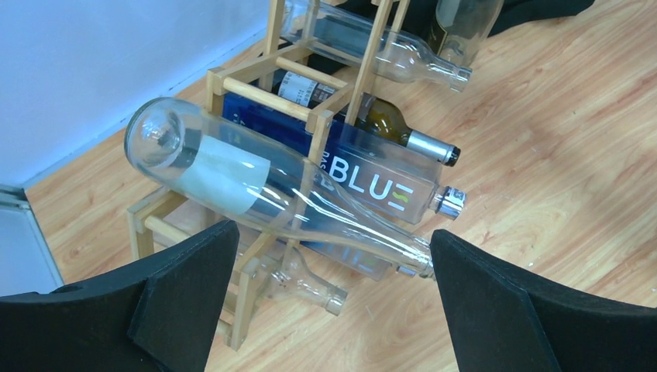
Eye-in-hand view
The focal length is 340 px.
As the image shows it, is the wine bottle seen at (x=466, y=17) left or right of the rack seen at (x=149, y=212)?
right

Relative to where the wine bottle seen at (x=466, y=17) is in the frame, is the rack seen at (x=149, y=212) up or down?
down

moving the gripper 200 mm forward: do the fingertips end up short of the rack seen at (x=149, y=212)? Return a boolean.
False

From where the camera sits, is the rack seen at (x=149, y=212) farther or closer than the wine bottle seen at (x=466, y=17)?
closer

